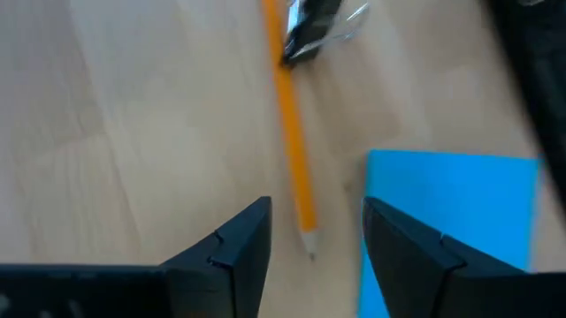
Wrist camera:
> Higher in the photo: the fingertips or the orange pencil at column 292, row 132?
the orange pencil at column 292, row 132
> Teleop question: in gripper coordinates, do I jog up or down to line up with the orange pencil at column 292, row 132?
up
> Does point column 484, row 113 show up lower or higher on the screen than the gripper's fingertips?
higher
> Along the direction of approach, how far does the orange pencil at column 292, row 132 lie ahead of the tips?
~33 mm
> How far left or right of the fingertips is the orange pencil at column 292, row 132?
7 mm left
